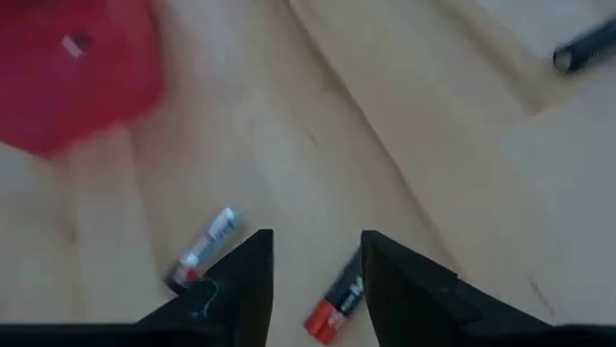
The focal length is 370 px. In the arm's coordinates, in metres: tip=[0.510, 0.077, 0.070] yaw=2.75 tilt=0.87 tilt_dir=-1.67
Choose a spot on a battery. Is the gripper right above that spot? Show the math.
Battery: at (337, 306)
Spot straight below the gripper: (353, 282)
Offset right in the image ~ -0.007 m
Offset up in the image ~ -0.009 m
Image right, in the arm's axes = (cos(yaw), sin(yaw)) = (cos(2.75), sin(2.75)) = (-0.924, 0.382)
Image up, in the arm's axes = (-sin(yaw), cos(yaw)) = (-0.382, -0.924)
Move = offset right * image right + offset up * image up = -0.007 * (-0.924, 0.382) + (-0.009) * (-0.382, -0.924) = (0.010, 0.006) m
Goal = tip + move = (0.510, 0.077) + (0.010, 0.006) = (0.520, 0.083) m
Length of the move = sqrt(0.010**2 + 0.006**2) = 0.012 m
Lined up (within 0.02 m)? 0.012 < 0.02, so yes
